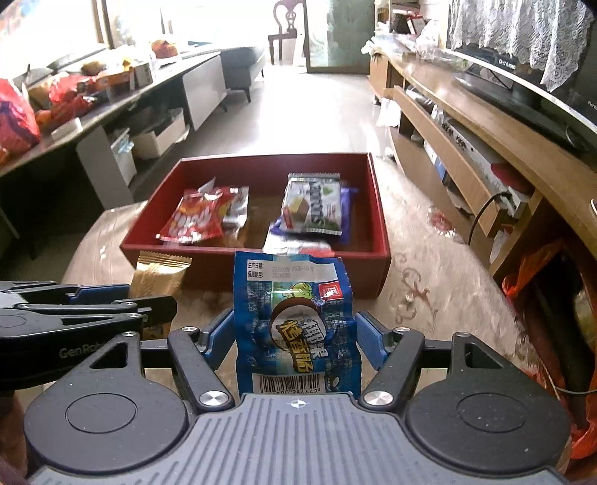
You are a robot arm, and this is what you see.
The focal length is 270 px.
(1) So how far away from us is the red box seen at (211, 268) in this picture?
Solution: 260 millimetres
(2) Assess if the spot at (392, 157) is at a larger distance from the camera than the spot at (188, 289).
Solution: yes
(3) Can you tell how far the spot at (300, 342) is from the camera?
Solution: 121 millimetres
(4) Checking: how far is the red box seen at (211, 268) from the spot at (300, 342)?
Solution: 164 millimetres
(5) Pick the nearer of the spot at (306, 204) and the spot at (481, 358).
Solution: the spot at (481, 358)
